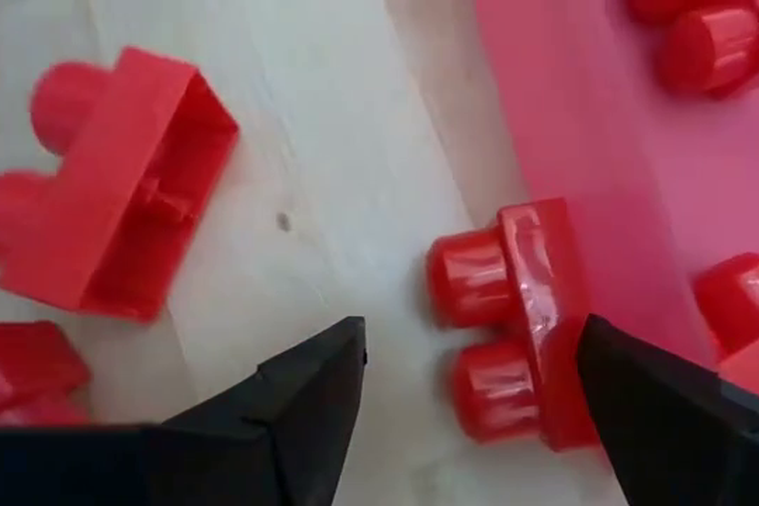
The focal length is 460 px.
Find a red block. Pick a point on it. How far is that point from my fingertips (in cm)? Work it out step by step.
Where the fingertips would meet: at (475, 332), depth ≈ 10.9 cm
Red block: at (89, 226), depth ≈ 10.3 cm
Forward = object depth - fingertip depth = 10.3 - 10.9 = -0.6 cm
Right of the fingertips ≈ -8.9 cm
Down from the fingertips ≈ -2.5 cm
Total distance = √(forward² + right² + down²) = √((-0.6)² + (-8.9)² + (-2.5)²) = 9.3 cm
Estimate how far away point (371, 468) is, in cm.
13.3
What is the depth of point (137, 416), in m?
0.124
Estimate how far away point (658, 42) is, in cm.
15.9
